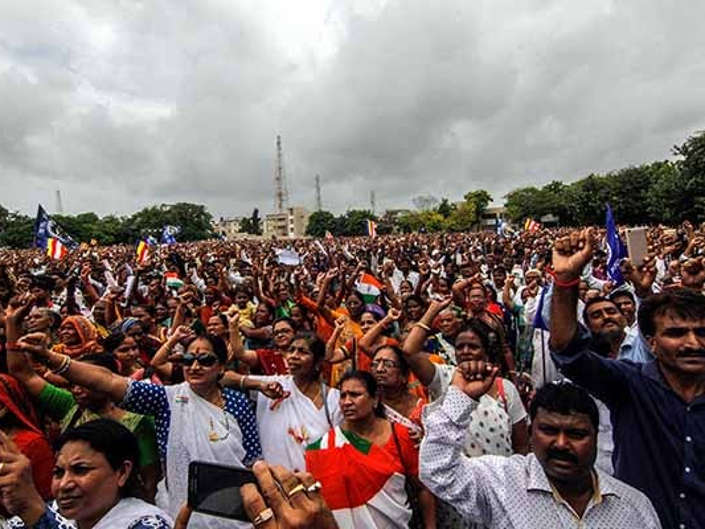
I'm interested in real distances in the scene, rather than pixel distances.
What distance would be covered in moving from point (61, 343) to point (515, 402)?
12.2ft

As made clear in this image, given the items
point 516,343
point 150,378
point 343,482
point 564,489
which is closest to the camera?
point 564,489

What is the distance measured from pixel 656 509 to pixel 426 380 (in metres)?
1.26

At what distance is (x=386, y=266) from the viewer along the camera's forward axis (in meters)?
8.30

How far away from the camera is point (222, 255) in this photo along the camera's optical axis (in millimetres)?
16393

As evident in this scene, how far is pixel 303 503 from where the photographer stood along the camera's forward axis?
3.71ft

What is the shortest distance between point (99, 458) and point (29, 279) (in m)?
5.92

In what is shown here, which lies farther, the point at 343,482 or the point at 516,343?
the point at 516,343

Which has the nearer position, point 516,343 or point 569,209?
point 516,343

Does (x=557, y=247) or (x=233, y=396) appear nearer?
(x=557, y=247)

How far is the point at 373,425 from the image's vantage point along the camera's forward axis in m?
2.42

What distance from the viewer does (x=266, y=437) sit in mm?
2734

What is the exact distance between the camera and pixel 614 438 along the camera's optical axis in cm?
203

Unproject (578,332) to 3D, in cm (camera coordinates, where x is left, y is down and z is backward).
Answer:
(-85, 26, -188)

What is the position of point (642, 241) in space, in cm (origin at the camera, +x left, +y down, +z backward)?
(-232, -18, -402)

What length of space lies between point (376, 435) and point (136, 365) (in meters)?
2.39

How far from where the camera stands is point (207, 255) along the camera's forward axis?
19265 millimetres

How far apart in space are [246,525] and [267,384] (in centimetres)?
78

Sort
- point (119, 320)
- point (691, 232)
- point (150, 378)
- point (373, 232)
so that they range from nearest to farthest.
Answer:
point (150, 378), point (119, 320), point (691, 232), point (373, 232)

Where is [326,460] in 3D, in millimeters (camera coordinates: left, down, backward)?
(121, 889, -2234)

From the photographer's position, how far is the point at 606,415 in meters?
2.79

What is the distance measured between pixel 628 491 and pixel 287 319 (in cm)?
269

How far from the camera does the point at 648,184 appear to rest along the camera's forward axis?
45.1 metres
